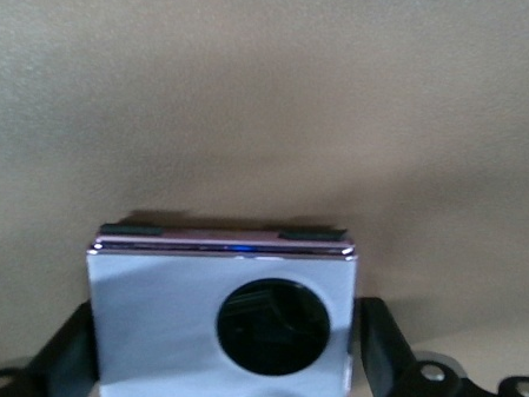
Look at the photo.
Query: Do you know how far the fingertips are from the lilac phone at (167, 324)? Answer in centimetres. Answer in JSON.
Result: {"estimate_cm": 4.1}
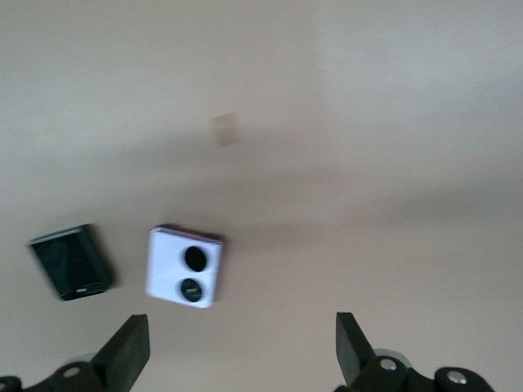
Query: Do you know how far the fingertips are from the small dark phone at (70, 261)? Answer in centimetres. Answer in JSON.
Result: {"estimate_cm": 29.6}
